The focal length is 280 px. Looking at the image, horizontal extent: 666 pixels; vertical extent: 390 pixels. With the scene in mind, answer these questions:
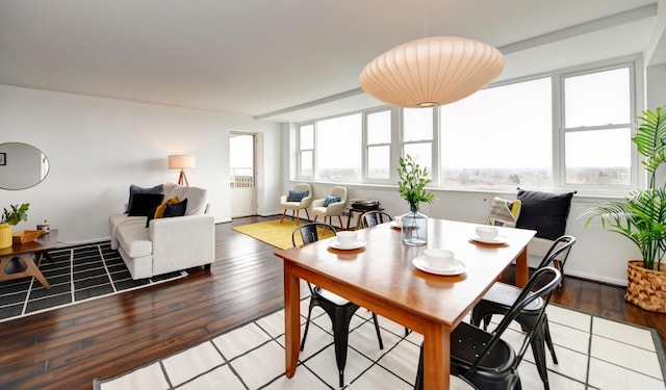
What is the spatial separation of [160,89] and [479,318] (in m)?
5.06

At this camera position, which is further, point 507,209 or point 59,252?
point 59,252

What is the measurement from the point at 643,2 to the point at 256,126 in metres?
6.28

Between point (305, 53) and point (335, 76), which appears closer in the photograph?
point (305, 53)

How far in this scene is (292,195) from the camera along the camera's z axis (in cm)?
632

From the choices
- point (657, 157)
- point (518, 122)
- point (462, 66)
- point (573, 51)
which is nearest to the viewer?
point (462, 66)

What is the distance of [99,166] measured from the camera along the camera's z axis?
4816 millimetres

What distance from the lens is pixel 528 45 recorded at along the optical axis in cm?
278

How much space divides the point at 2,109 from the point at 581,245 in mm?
7711

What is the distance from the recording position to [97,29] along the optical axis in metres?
2.54

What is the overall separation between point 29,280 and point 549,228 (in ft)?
18.6

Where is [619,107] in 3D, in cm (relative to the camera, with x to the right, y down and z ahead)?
(308, -94, 306)

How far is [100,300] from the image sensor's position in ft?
8.70

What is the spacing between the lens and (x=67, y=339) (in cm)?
206

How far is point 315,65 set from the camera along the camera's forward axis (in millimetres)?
3457

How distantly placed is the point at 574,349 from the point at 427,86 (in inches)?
78.5

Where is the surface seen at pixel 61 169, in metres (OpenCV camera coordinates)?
(-4.29, -0.41, 4.50)

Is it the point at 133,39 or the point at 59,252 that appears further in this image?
the point at 59,252

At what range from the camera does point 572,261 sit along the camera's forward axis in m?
3.19

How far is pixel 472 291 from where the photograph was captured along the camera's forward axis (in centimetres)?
111

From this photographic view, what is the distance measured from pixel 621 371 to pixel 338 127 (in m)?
5.43

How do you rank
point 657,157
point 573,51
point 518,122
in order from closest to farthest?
point 657,157 < point 573,51 < point 518,122

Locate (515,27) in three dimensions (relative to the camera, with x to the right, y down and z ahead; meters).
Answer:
(1.63, -1.49, 2.53)
